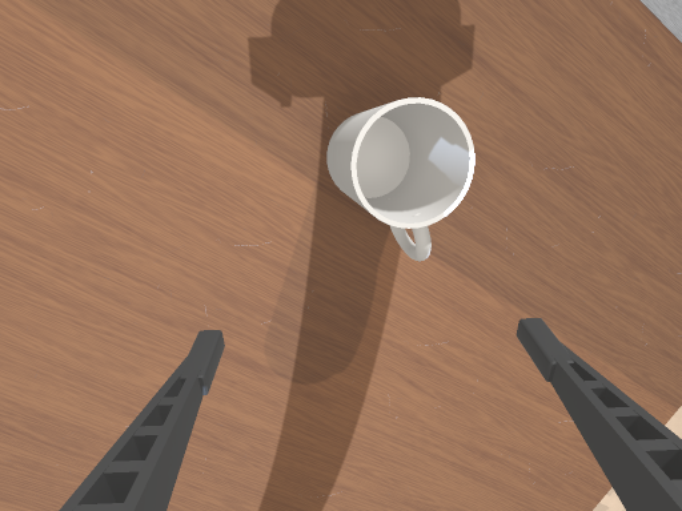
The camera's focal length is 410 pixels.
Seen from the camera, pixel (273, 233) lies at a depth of 34 cm.
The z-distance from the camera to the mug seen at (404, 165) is 34 cm.
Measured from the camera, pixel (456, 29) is 32 cm away.
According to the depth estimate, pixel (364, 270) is 36 cm from the camera.
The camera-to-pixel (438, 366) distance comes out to 40 cm.
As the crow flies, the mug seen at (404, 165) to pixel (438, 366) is 20 cm.
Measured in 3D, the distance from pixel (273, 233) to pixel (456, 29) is 22 cm.
